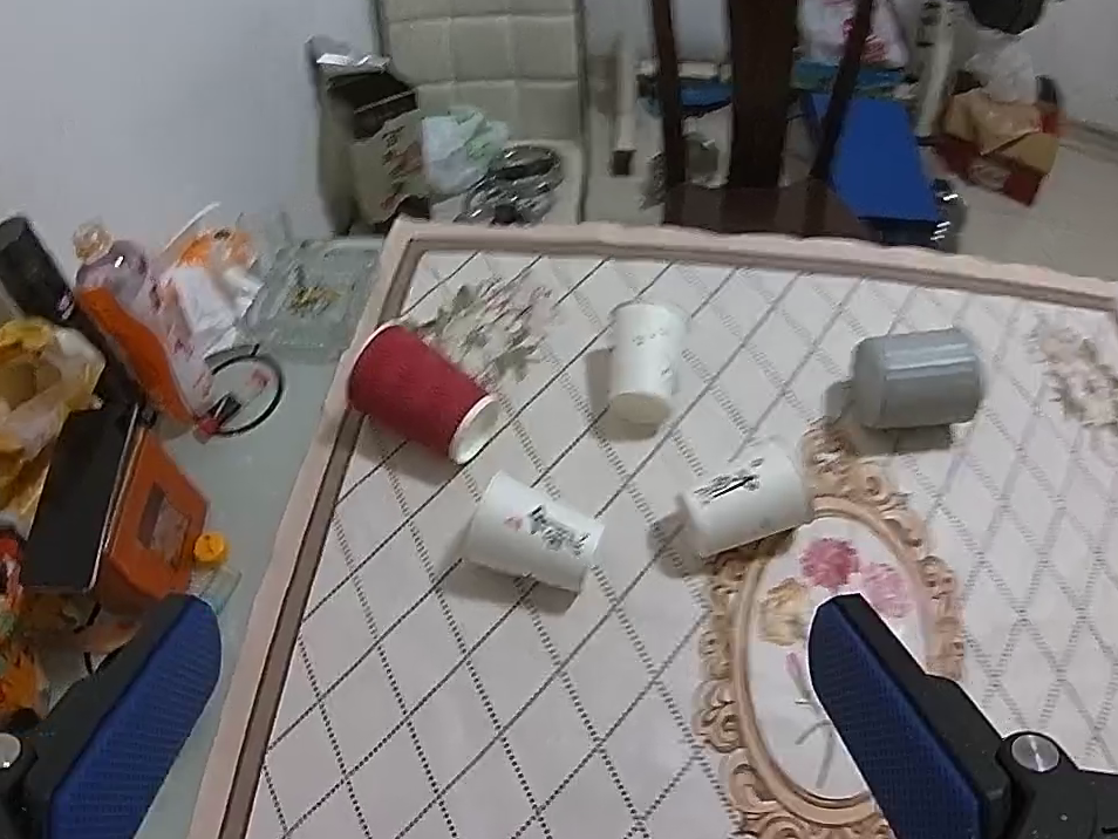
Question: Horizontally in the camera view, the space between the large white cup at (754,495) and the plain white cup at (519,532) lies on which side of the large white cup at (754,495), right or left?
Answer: left

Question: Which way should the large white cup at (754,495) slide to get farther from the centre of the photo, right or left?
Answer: right

